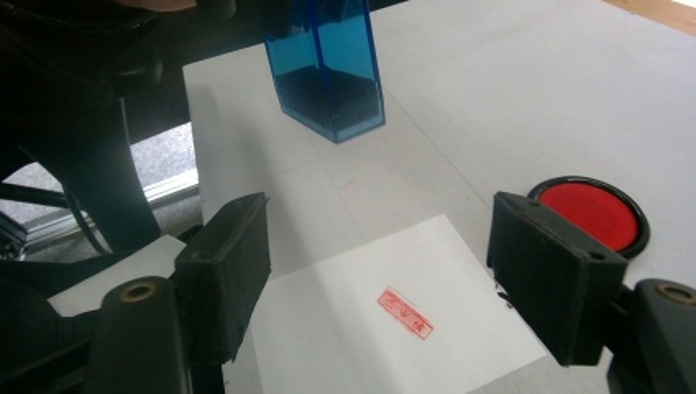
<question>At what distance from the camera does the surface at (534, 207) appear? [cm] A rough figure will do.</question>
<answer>9 centimetres</answer>
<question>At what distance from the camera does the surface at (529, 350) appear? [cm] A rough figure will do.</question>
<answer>19 centimetres</answer>
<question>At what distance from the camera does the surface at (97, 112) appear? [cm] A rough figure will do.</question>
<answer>34 centimetres</answer>
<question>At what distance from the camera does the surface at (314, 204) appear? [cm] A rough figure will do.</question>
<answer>28 centimetres</answer>
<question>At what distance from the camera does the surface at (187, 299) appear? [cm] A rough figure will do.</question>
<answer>7 centimetres</answer>
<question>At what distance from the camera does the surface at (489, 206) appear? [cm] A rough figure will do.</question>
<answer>25 centimetres</answer>
